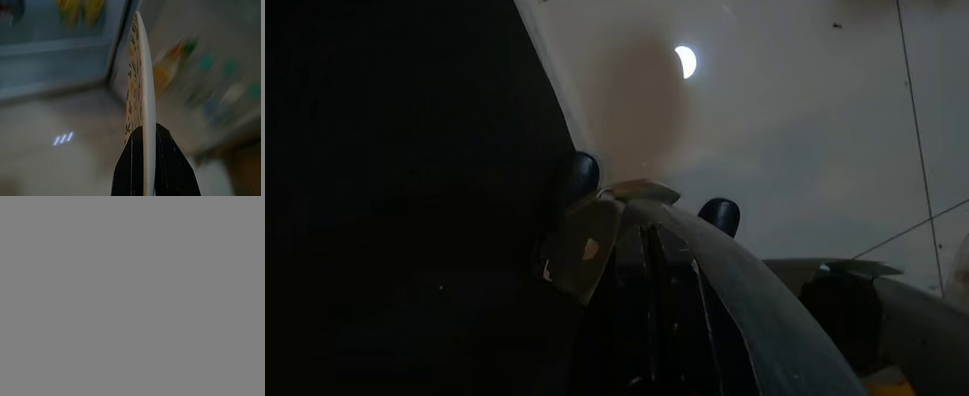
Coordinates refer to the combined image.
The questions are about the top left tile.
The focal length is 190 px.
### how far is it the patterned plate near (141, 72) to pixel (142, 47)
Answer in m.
0.017

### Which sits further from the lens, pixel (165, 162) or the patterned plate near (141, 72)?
patterned plate near (141, 72)

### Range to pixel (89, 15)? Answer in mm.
698

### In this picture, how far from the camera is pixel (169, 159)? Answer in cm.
7.1

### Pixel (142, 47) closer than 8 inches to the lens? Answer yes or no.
Yes

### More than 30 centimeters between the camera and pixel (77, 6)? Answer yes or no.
Yes

